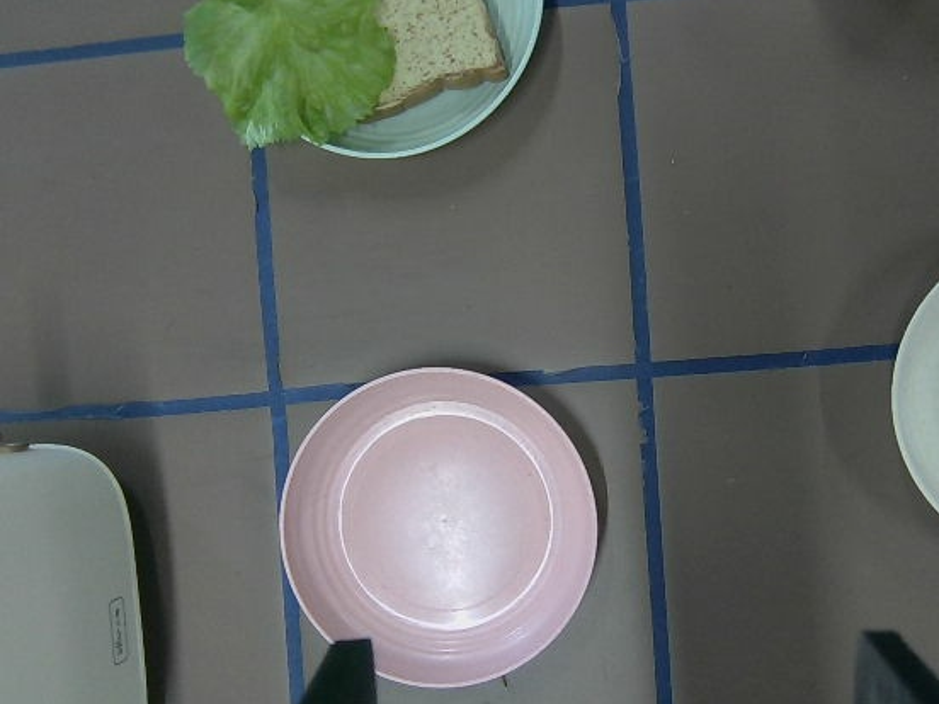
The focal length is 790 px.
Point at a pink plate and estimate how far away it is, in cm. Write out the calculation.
Pixel: (439, 526)
Edge pixels: (306, 439), (572, 613)
Span in the image = sqrt((572 - 306)**2 + (613 - 439)**2) = 318 px
Physical span ~ 20.1 cm
Depth = focal length * physical span / span in the image = 790 * 20.1 / 318 = 49.9 cm
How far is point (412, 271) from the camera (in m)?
0.52
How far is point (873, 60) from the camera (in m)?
0.50
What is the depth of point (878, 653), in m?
0.14
